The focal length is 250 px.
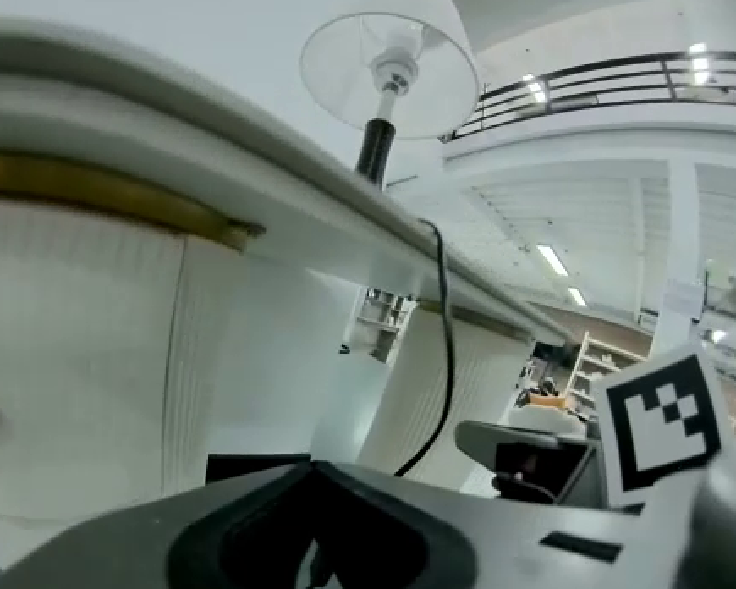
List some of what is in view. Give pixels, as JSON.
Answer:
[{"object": "cord", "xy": [449, 351]}, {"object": "lamp", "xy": [389, 73]}]

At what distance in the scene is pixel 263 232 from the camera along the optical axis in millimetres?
219

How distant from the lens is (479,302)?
32.6 centimetres

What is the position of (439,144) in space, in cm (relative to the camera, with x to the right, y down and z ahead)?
(93.7, -187.2, 312.9)

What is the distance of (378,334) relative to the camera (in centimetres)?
422.4

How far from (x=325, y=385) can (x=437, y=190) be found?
346.8cm

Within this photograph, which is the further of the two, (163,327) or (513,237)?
(513,237)

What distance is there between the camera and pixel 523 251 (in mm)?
4283

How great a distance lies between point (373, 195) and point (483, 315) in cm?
40.7

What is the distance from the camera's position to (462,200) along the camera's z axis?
11.919 ft

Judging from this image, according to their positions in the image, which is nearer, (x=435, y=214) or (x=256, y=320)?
(x=256, y=320)

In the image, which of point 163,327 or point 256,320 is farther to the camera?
point 256,320

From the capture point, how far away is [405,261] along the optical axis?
224mm

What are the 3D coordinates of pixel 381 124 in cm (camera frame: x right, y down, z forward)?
(2.2, -19.1, 27.4)

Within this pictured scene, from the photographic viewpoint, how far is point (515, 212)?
3.642 metres

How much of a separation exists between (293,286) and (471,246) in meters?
4.972

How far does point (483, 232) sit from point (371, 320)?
8.040ft

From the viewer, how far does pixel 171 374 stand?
15.4 centimetres
